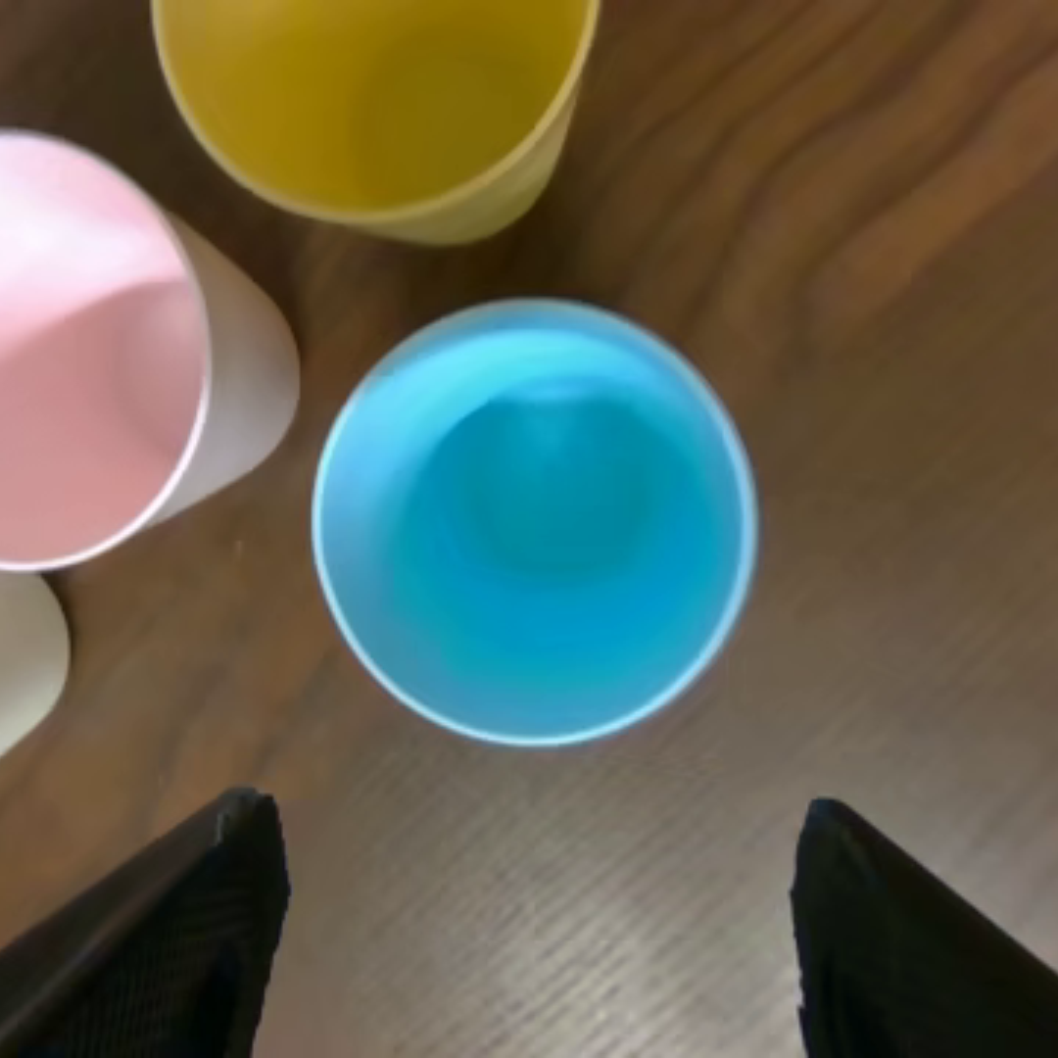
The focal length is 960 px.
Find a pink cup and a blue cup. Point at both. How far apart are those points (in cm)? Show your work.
Pink cup: at (10, 351), depth ~ 21.1 cm
Blue cup: at (536, 524), depth ~ 24.4 cm
Gap in the image plane ~ 12.4 cm
Depth gap = 24.4 - 21.1 = 3.3 cm
Total distance = sqrt(gap in the image plane**2 + depth gap**2) = sqrt(12.4**2 + 3.3**2) = 12.8 cm
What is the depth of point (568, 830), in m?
0.255
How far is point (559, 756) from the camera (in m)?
0.253
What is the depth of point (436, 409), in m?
0.187
